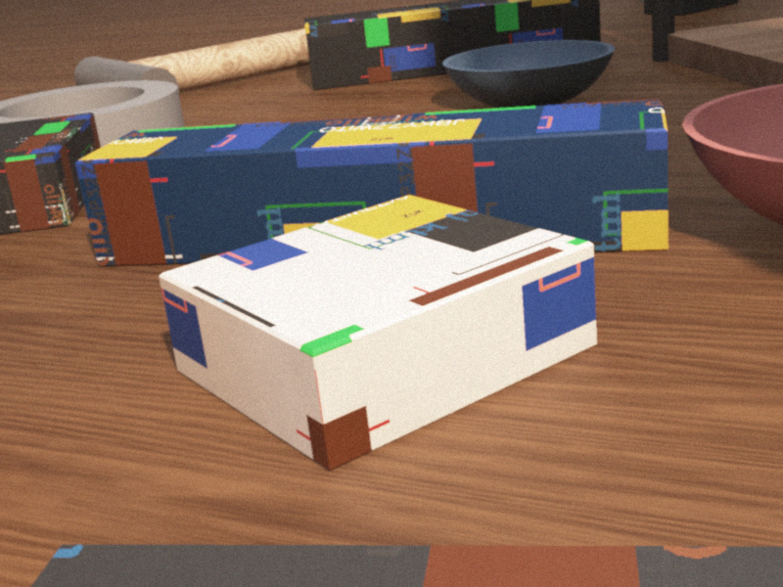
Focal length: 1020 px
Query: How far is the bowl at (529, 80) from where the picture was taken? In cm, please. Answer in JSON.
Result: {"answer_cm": 48.9}
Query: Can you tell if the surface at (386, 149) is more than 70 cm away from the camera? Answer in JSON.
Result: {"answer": false}
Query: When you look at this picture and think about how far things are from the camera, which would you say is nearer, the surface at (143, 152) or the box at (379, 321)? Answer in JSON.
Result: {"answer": "box at (379, 321)"}
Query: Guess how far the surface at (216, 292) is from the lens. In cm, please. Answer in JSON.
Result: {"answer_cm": 23.6}
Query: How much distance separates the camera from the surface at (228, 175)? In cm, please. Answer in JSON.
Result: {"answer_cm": 32.7}
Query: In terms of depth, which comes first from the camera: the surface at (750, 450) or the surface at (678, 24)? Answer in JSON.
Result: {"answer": "surface at (750, 450)"}
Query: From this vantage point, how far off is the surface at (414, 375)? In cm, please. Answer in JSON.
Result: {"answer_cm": 21.6}
